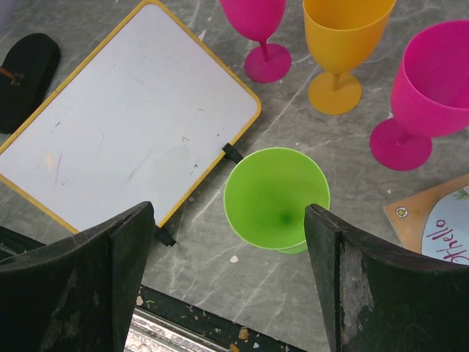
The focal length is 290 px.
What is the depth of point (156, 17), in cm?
37.0
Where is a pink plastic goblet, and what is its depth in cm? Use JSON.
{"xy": [430, 88], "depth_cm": 29.0}
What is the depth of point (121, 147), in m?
0.373
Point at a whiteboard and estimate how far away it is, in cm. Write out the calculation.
Pixel: (137, 126)
Endpoints: (53, 215), (210, 52)
Apparent size = sqrt((210 - 53)^2 + (215 - 52)^2) = 226 px
Physical size ≈ 29.4 cm
Distance from the camera = focal length * physical size / apparent size = 290 * 29.4 / 226 = 37.7 cm
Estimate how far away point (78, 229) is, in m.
0.368
